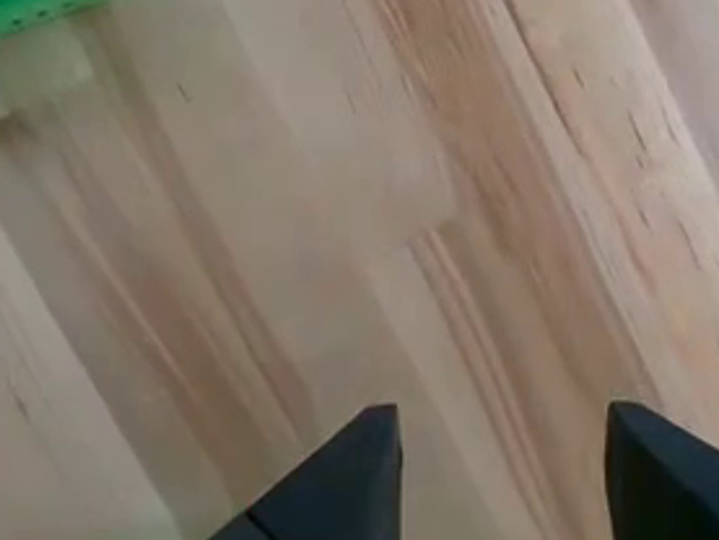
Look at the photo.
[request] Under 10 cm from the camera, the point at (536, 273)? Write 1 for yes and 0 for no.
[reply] 0
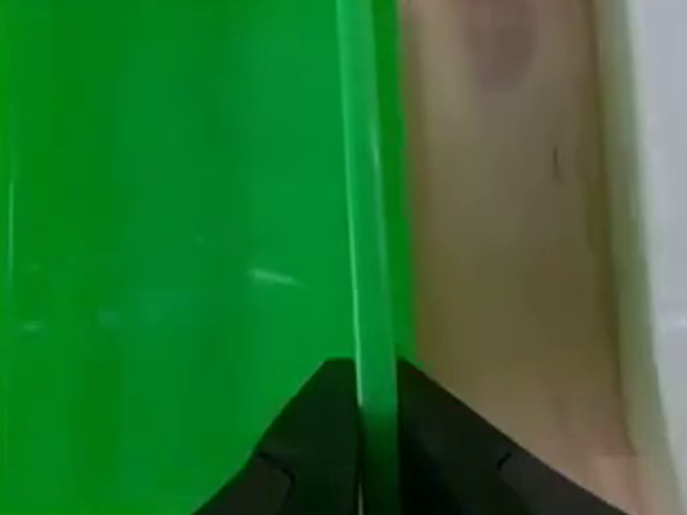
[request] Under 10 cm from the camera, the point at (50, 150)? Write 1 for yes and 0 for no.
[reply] 0
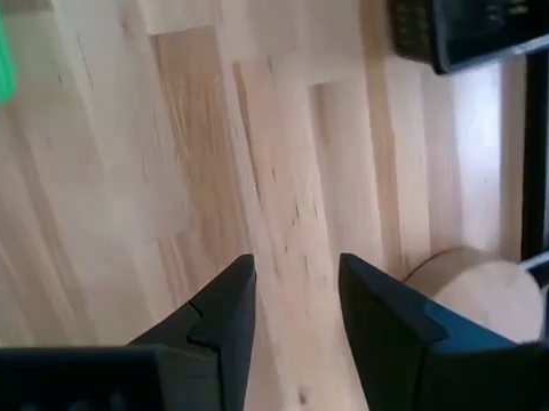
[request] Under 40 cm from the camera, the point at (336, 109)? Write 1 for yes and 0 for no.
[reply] 1
